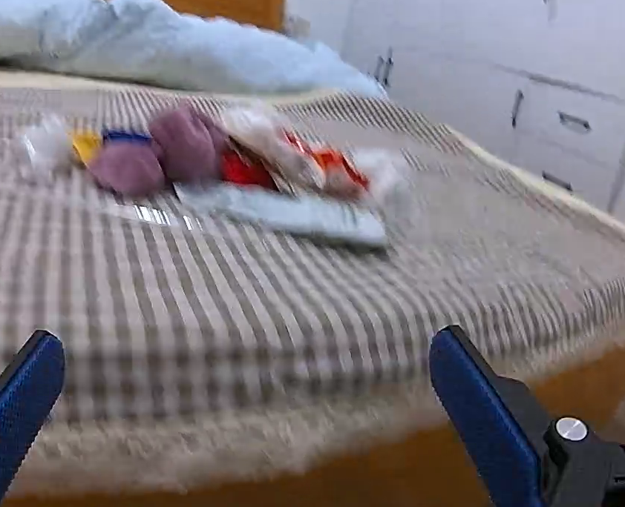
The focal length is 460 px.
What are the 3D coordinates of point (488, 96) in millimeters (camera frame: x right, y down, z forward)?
(683, -567, 1566)

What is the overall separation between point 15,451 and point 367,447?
0.209m

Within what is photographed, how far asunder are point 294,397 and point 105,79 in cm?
106.7

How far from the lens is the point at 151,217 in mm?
293

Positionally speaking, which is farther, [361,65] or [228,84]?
[361,65]

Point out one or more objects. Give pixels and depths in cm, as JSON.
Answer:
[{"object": "light blue duvet", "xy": [118, 42], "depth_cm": 93.1}]

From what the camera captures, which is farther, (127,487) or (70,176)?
(70,176)

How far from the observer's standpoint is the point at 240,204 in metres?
0.361

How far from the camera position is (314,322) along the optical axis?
23.7 cm

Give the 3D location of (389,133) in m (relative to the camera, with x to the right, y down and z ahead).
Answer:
(0.176, -0.264, 0.986)

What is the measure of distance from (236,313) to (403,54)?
2049mm

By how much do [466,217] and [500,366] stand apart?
246 millimetres

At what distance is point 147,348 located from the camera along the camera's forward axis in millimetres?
190

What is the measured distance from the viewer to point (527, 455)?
0.232 ft

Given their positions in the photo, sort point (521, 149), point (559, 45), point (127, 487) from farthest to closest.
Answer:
point (521, 149) → point (559, 45) → point (127, 487)

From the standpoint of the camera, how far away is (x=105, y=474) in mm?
171

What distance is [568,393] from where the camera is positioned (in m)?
0.413

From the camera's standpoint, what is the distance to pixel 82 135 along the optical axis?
0.374 meters
